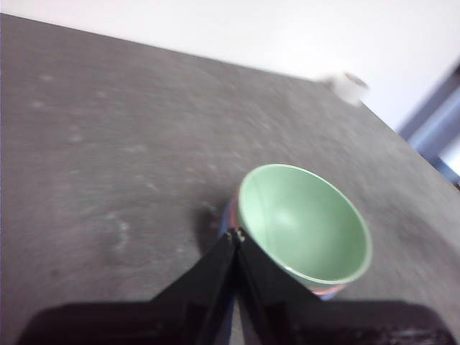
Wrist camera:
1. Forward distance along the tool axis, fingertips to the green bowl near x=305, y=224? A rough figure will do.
Around 25 centimeters
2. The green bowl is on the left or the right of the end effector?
Right
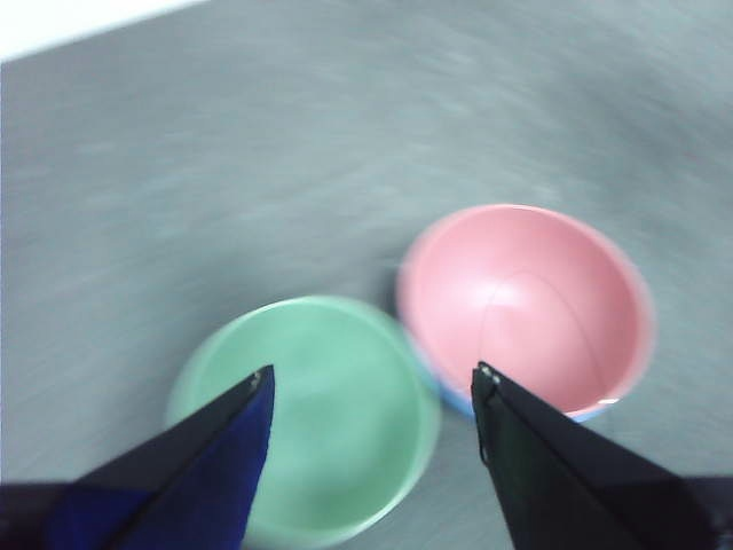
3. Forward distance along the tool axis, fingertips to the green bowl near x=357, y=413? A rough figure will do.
Around 20 centimeters
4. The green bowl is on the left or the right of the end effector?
Left
